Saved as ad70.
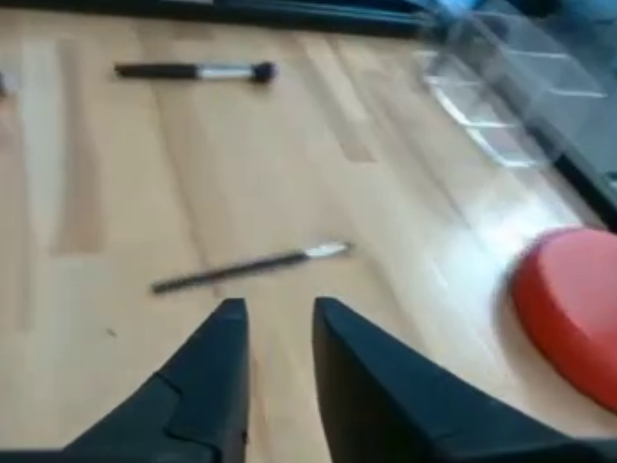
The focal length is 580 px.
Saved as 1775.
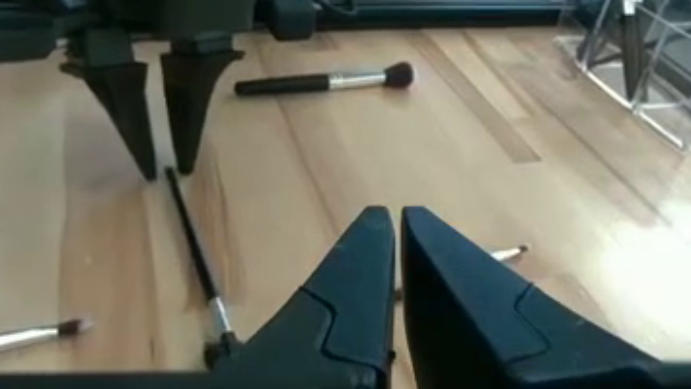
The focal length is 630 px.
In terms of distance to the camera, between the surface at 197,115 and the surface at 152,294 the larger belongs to the surface at 197,115.
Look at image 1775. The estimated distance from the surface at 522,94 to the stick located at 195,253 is 30.6 centimetres.
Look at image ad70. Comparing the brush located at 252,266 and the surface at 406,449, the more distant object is the brush located at 252,266.
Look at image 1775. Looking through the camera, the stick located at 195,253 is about 32.5 centimetres away.
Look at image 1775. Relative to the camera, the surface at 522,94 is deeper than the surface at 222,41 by 15.0 centimetres.
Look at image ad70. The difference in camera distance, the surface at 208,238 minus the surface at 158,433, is 30.0 centimetres.
